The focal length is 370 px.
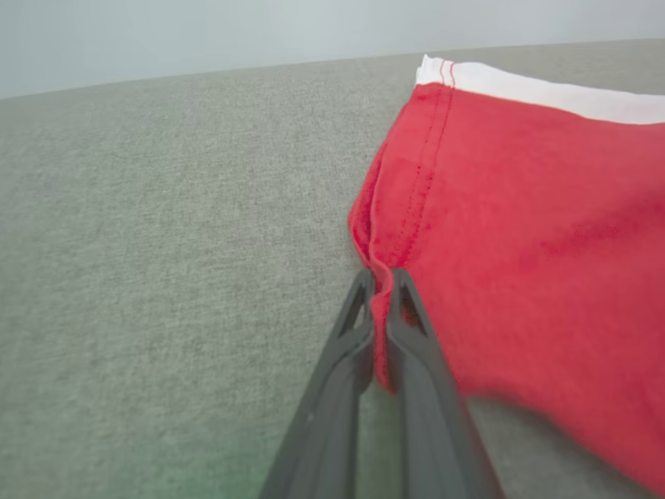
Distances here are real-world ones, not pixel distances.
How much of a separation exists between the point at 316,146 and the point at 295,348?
0.339 feet

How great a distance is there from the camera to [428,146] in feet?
0.544

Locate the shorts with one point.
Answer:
(612, 270)

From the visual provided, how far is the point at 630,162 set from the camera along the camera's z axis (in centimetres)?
14.6

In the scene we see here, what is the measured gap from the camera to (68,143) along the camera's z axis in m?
0.200

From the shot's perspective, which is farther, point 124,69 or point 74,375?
point 124,69

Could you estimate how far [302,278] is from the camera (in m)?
0.123

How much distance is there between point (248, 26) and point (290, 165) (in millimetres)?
297

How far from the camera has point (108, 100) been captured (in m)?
0.236

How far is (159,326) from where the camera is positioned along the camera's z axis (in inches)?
4.60

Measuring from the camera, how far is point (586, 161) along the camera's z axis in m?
0.152

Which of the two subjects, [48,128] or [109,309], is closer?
[109,309]

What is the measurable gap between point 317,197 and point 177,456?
0.098 meters

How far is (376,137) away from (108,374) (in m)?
0.142

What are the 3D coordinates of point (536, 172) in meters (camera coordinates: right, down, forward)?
(0.088, -0.033, 0.150)

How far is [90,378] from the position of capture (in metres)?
0.108

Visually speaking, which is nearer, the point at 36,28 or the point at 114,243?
the point at 114,243

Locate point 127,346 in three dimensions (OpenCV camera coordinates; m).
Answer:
(-0.061, 0.029, 0.113)
